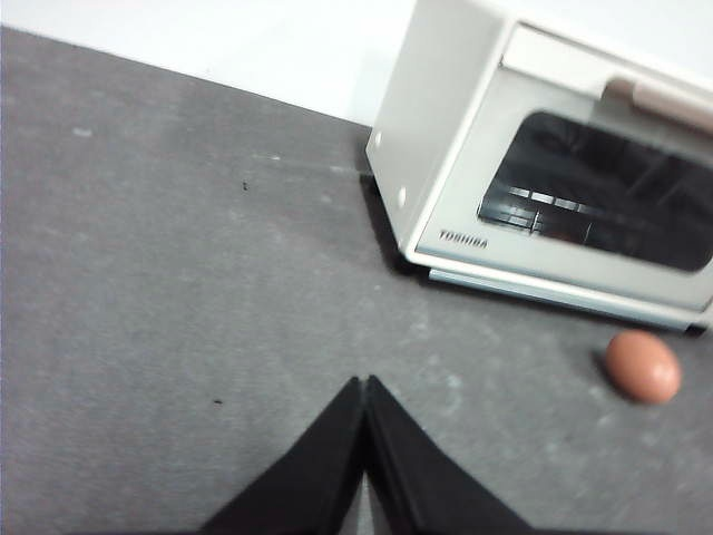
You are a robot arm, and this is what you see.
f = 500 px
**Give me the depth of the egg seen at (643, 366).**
Depth: 377 millimetres.

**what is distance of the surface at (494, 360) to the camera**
The camera is 368 millimetres from the surface at (494, 360).

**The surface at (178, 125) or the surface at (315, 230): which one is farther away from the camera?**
The surface at (178, 125) is deeper.

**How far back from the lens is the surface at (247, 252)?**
About 377 millimetres from the camera.

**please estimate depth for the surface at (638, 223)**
Roughly 402 millimetres.

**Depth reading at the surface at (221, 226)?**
Approximately 393 millimetres.

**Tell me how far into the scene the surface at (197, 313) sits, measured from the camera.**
306 millimetres or so.

